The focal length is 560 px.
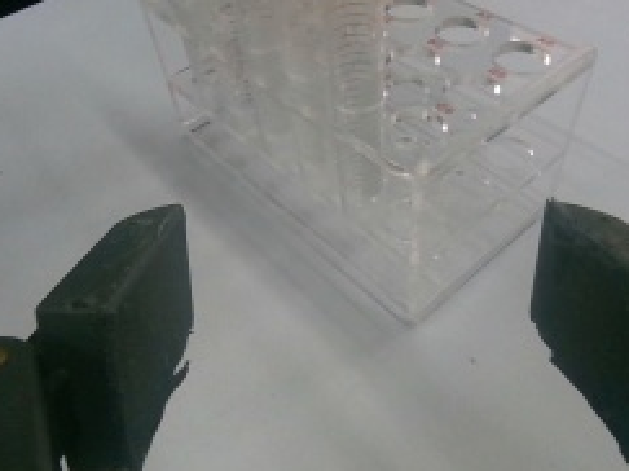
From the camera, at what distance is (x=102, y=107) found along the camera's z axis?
301mm

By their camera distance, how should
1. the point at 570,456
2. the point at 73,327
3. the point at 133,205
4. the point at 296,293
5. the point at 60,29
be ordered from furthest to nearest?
the point at 60,29
the point at 133,205
the point at 296,293
the point at 570,456
the point at 73,327

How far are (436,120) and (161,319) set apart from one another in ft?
0.34

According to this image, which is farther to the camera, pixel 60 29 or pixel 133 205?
pixel 60 29

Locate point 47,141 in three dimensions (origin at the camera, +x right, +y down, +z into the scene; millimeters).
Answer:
(-134, -48, 286)

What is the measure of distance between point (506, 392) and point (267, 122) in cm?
12.4

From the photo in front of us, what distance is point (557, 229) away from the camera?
0.311 feet

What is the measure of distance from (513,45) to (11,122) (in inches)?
9.94

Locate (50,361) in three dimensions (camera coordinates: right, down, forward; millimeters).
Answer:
(-34, 16, 72)

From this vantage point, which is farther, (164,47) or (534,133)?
(164,47)

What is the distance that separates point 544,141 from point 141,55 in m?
0.23

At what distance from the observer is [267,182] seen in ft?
0.82

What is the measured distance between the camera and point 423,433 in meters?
0.17

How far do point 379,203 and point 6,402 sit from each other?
147 millimetres

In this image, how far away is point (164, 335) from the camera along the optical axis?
0.09 m

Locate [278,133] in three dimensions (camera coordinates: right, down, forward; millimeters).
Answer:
(-13, -37, 208)

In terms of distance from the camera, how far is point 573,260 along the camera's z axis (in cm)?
9.1

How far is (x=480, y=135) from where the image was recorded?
0.15 meters

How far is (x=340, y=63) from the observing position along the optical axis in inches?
6.17

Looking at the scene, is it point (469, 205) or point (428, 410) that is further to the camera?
point (469, 205)

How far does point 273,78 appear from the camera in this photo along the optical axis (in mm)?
188

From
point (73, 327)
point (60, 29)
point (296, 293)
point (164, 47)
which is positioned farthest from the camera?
point (60, 29)

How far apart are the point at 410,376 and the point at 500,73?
10.0 cm
